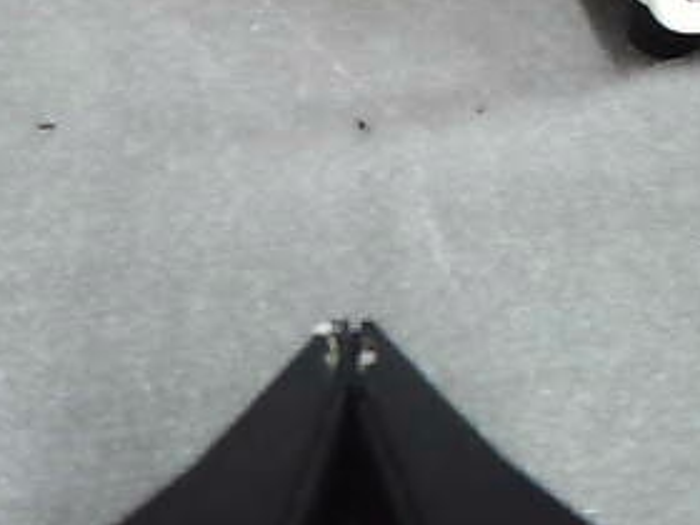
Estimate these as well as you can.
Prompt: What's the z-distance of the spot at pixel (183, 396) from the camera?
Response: 21.5 centimeters.

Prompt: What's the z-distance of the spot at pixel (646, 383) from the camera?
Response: 22.2 centimeters.

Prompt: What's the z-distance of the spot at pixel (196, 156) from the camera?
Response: 25.5 centimeters.

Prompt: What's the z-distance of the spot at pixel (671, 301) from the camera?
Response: 23.5 centimeters.

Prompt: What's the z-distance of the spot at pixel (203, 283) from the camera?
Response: 23.2 centimeters.

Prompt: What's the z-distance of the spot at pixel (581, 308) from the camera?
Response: 23.3 centimeters.

